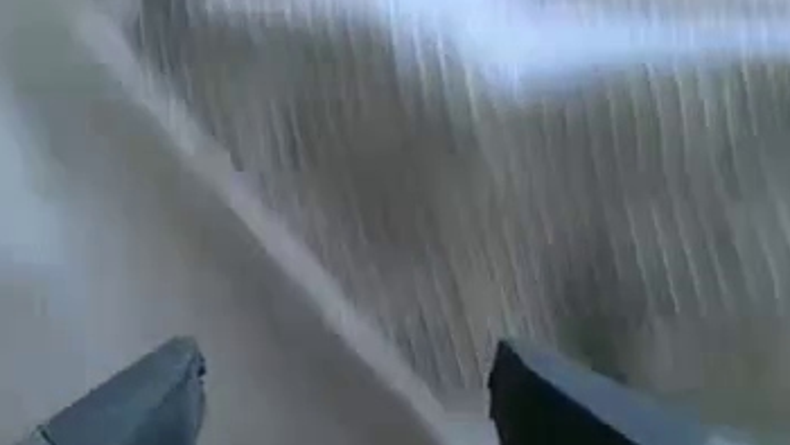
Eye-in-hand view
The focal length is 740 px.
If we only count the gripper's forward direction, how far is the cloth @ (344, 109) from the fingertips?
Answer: 2.7 inches
